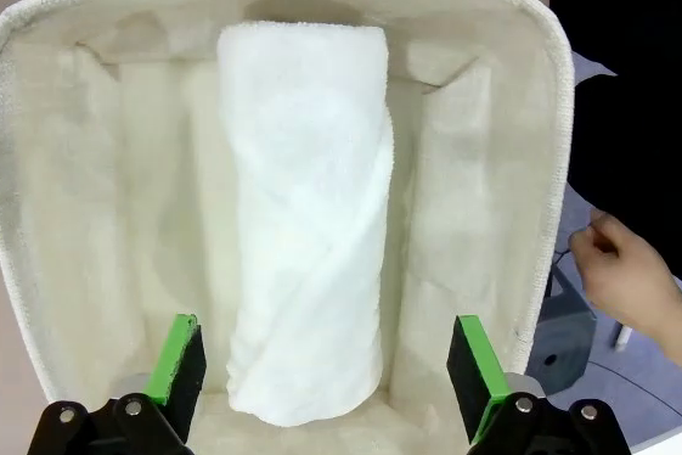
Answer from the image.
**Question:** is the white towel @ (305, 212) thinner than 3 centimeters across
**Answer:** No

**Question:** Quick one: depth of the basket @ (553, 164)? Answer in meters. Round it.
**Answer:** 0.16 meters.

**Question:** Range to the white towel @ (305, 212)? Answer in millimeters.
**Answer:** Somewhere near 186 millimeters.

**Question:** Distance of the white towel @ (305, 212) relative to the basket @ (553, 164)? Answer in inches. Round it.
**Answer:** Roughly 4 inches.

